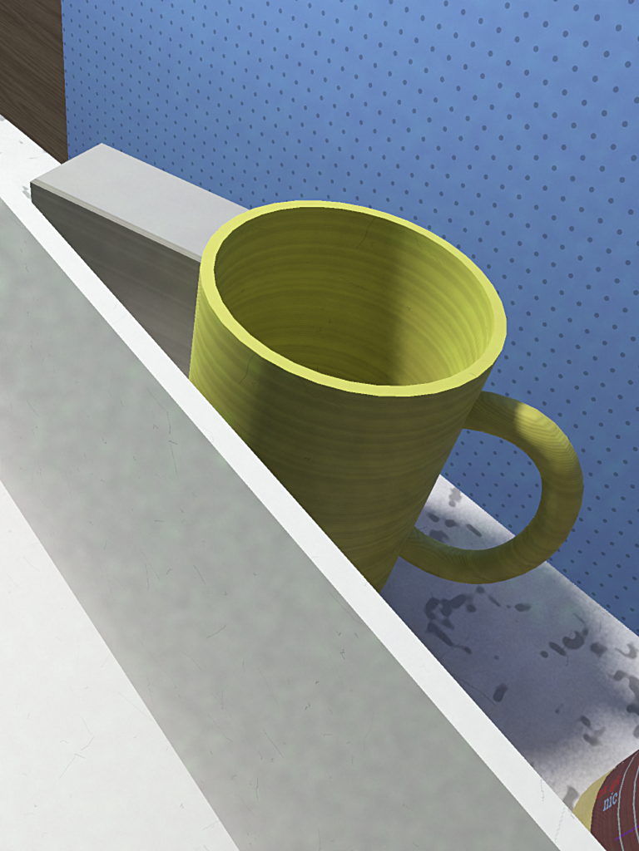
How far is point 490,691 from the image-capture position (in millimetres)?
224

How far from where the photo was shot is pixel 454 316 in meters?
0.199

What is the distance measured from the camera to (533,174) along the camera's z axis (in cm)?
33.9

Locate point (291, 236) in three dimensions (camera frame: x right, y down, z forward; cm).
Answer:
(-0.7, -5.1, 20.0)

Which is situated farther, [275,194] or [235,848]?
[275,194]

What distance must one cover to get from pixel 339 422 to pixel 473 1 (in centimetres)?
25.6

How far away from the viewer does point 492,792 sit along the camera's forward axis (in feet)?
0.282

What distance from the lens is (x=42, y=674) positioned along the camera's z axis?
0.648 ft

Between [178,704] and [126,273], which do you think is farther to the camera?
[126,273]

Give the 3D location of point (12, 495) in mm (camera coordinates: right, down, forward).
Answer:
(-95, 22, 231)

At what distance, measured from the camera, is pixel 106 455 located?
148 mm

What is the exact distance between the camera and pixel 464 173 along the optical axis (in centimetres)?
36.3

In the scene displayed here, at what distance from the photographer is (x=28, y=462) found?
19.9cm

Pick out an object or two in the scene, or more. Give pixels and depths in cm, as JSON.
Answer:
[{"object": "mug", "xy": [377, 332], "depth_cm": 22.3}]

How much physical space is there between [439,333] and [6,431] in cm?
12.3

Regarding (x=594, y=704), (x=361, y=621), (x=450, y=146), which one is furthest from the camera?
(x=450, y=146)

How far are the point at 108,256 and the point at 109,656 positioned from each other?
135mm

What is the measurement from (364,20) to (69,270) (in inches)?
11.74
